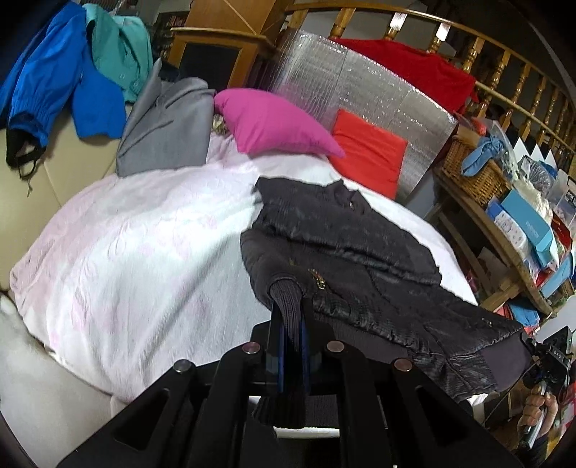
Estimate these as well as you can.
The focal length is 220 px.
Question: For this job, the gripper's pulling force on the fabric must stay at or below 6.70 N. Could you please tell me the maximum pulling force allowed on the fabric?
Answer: The maximum pulling force allowed is 6.70 N.

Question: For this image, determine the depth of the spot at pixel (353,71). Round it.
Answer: 0.79 m.

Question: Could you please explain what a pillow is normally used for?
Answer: A pillow is normally used to support the head while resting or sleeping.

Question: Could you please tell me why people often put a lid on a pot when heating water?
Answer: A lid traps heat and steam, so the water heats up faster.

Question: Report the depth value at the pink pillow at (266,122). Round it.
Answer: 0.52 m.

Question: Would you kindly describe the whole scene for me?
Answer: A gripper is working over a bed with a pale cover, where a large piece of dark fabric is laid out. Bright pillows rest near the head of the bed. Blue, teal and grey fabrics hang on the left, and a wooden shelf with a basket and assorted items stands on the right.

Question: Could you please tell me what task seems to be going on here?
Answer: Handling dark cloth on a bed

